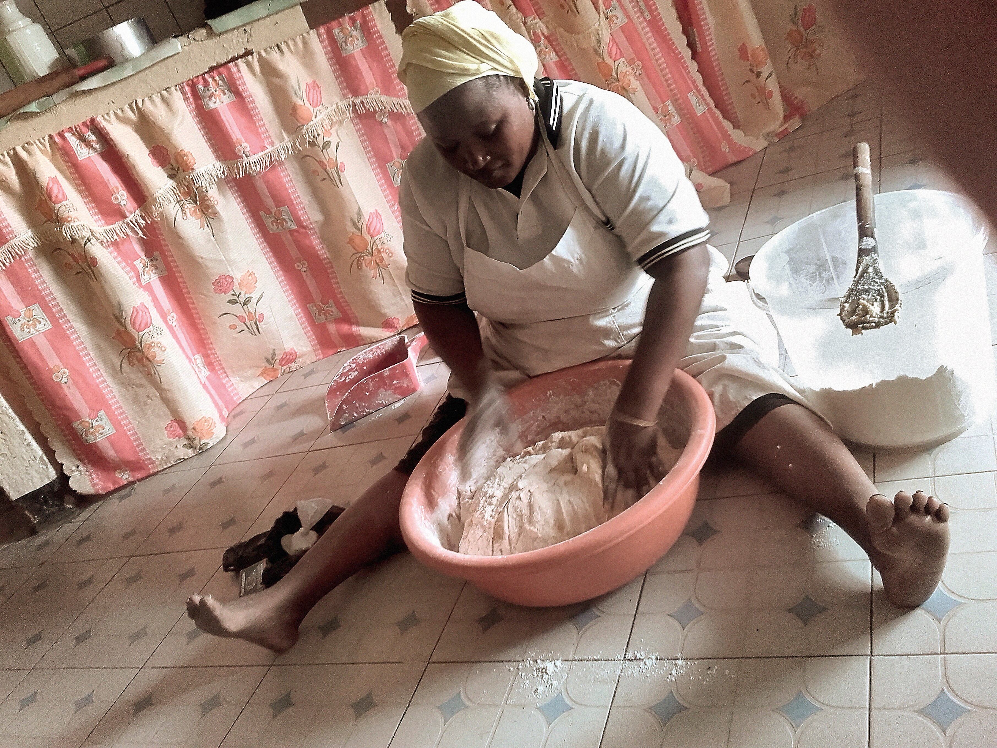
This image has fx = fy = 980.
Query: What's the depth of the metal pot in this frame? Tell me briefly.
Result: Estimated at 2.42 meters.
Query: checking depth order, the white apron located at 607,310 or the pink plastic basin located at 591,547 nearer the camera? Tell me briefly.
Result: Closer: the pink plastic basin
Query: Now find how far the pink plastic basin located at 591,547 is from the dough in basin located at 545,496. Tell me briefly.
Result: About 0.20 meters, straight-line.
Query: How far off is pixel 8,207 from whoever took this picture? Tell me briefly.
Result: The depth is 2.28 meters.
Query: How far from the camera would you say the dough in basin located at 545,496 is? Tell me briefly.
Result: Around 1.51 meters.
